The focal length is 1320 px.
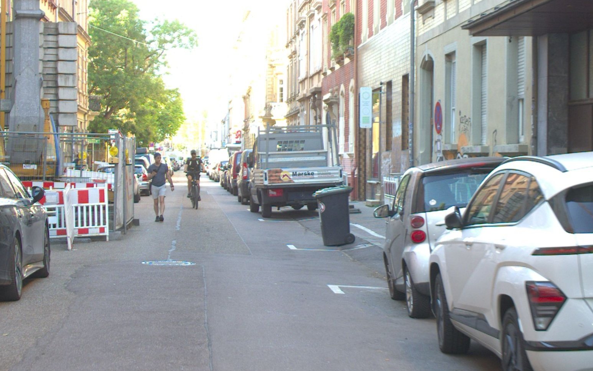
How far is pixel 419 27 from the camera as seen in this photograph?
35.1m

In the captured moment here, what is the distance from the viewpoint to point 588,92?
822 inches

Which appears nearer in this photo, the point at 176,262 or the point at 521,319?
the point at 521,319

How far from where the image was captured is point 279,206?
35.2 metres

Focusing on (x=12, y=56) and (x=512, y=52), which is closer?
(x=512, y=52)

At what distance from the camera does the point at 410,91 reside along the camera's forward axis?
3676 cm

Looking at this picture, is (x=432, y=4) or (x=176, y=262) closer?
(x=176, y=262)

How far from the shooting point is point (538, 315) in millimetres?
7653

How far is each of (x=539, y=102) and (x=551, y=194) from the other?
1457cm

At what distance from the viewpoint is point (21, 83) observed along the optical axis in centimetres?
2881

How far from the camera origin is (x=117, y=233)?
24.6 metres

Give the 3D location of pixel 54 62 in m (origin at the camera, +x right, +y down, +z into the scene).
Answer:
(-5.26, -2.66, 28.58)

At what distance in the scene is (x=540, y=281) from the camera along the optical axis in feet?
25.4

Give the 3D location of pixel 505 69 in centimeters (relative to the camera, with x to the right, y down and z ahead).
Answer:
(395, -218, 2497)

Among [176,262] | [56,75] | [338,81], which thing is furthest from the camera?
[338,81]

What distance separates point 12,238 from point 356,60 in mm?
36754

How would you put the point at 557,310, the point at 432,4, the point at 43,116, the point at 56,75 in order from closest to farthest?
the point at 557,310 → the point at 43,116 → the point at 56,75 → the point at 432,4

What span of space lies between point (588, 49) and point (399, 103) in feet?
58.7

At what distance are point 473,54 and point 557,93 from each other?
6.98 m

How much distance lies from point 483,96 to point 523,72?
3.23 meters

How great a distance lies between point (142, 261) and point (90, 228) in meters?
6.01

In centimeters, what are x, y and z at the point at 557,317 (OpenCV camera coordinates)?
(151, 76, 766)

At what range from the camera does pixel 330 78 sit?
2368 inches
